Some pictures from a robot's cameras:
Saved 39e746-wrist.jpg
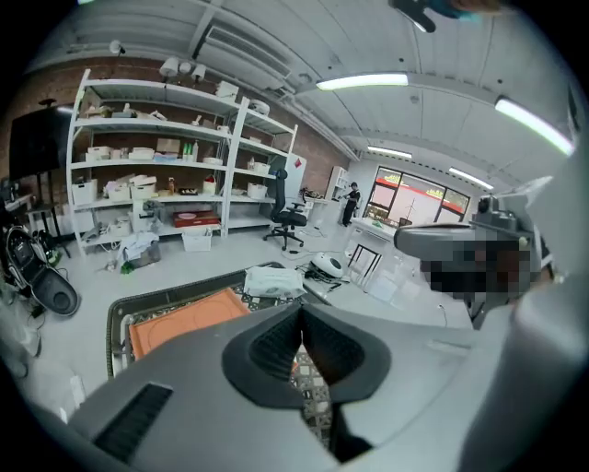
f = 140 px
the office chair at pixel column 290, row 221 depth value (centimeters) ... 207
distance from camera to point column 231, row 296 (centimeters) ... 31
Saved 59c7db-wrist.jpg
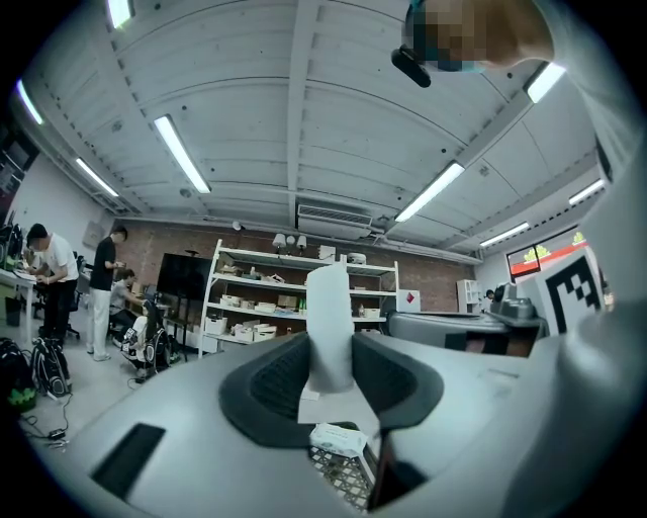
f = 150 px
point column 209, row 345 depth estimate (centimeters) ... 208
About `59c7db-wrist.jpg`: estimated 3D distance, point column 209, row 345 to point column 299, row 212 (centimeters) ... 281
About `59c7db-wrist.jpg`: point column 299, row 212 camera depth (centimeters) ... 241
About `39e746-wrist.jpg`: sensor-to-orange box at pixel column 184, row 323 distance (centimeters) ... 21
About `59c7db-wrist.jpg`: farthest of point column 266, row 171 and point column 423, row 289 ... point column 423, row 289
